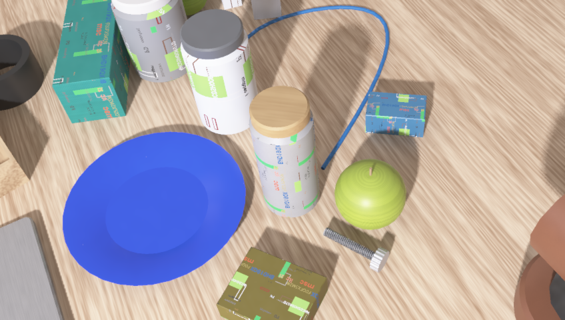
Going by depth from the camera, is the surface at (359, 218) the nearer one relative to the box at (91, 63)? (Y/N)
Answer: Y.
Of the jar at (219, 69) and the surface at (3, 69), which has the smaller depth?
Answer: The jar at (219, 69), by the look of it.
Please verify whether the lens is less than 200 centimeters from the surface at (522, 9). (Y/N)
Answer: Y.
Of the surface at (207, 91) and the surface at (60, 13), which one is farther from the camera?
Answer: The surface at (60, 13) is further.
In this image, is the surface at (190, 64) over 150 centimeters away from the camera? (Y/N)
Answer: N.
